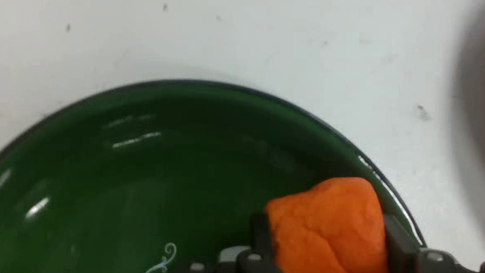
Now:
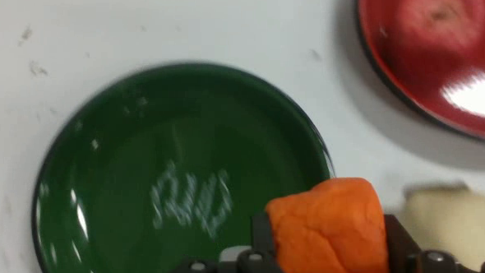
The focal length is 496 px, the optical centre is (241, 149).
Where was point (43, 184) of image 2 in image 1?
out of view
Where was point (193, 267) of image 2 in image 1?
on the gripper
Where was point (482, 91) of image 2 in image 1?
out of view
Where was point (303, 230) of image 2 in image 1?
moved
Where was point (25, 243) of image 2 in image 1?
out of view
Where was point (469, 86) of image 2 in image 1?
out of view
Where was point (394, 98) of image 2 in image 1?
out of view
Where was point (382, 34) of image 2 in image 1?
out of view
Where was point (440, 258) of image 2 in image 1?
on the gripper
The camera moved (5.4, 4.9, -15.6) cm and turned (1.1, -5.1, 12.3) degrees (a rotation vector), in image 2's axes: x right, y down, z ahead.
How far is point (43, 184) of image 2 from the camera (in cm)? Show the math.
Match in image 1: out of view, so can't triangulate
Depth by eye ≈ 38.5 cm
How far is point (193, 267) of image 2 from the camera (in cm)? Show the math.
Match in image 1: it moves with the camera, so can't triangulate
Depth by eye ≈ 13.2 cm
